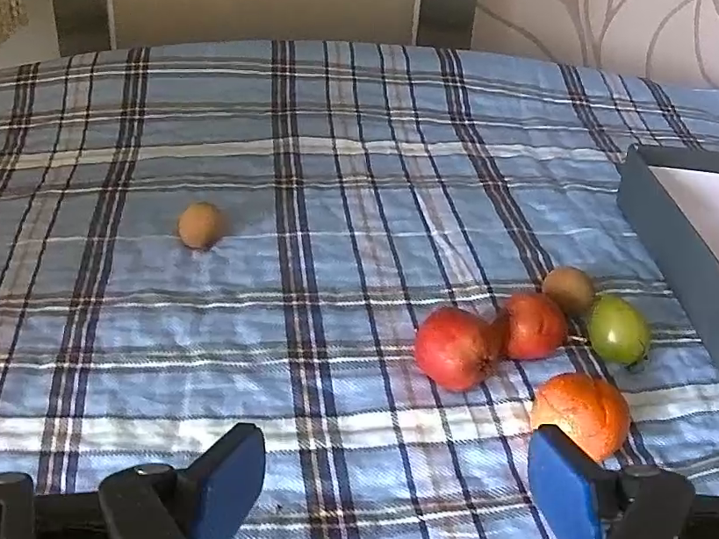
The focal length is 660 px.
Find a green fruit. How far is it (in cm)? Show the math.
Location: (621, 334)
Edge pixels: (607, 360), (629, 303)
Size in pixels = √((629 − 607)² + (360 − 303)²) = 61 px
Actual size ≈ 2.8 cm
Distance = focal length × actual size / size in pixels = 660 × 2.8 / 61 = 30.3 cm
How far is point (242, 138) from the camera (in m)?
0.41
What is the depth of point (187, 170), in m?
0.38
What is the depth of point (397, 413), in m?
0.26
